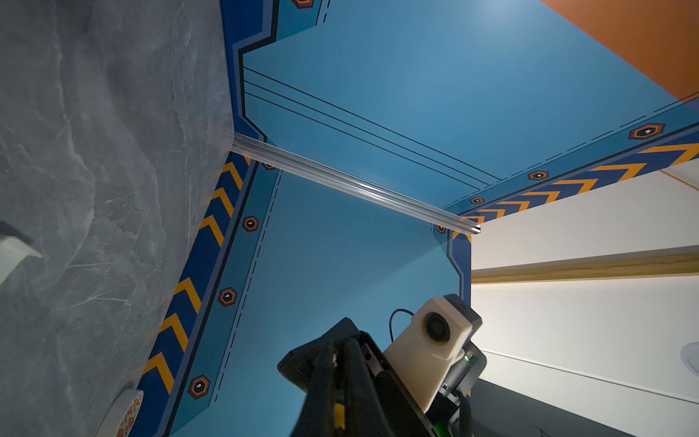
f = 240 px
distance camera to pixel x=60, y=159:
18.7 cm.
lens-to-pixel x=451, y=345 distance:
18.4 cm.
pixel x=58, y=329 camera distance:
23.4 cm.
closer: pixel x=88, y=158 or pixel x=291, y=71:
Pixel x=88, y=158.
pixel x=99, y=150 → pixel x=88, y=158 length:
1.2 cm.
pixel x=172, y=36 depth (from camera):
28.1 cm.
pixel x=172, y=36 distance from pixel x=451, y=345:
40.8 cm.
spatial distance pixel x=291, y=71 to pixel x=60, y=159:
42.4 cm.
